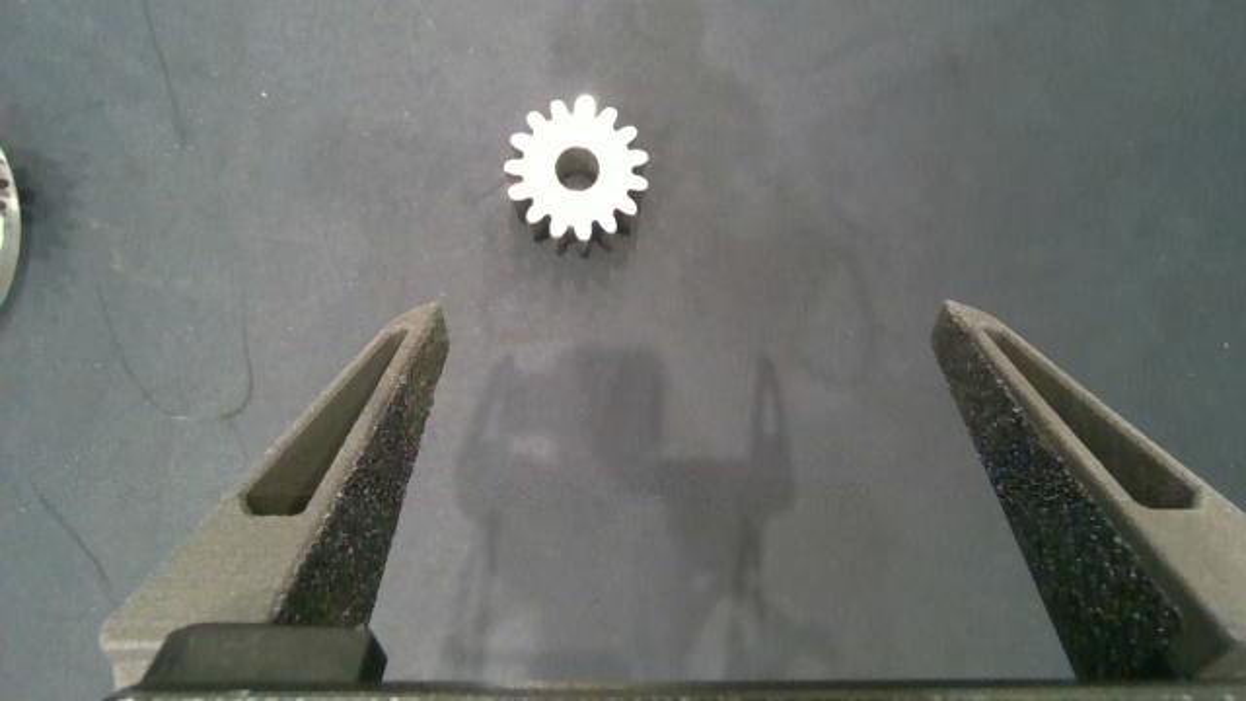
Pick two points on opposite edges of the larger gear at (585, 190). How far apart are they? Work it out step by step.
True size ≈ 4.5 cm
Opposite edges: (551, 117), (605, 233)
Size in the image = √((605 − 551)² + (233 − 117)²) = 128 px
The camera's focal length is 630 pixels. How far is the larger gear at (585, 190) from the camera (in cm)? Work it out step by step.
Depth = focal length × true size / size in the image = 630 × 4.5 / 128 = 22.1 cm
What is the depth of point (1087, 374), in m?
0.27
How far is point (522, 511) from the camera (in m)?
0.25
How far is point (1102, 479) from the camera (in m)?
0.08
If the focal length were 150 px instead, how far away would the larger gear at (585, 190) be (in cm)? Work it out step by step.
Depth = focal length × true size / size in the image = 150 × 4.5 / 128 = 5.3 cm
